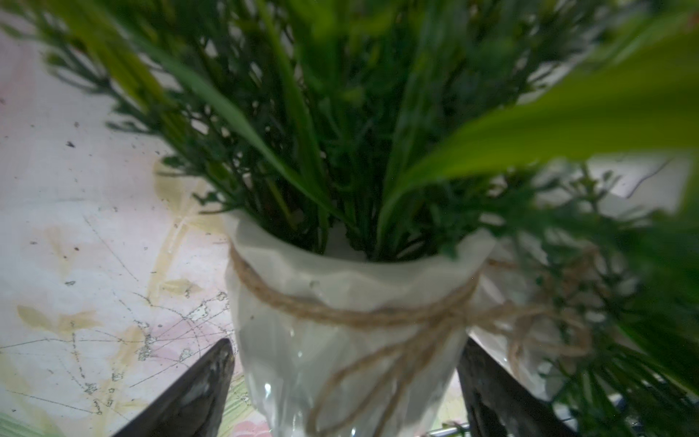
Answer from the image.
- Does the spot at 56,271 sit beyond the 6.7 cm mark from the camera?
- yes
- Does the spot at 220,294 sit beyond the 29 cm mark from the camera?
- no
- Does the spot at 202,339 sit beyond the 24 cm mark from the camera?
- no
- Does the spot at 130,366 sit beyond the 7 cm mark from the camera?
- yes
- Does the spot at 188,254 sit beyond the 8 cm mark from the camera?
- yes
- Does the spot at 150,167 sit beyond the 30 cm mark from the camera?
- no
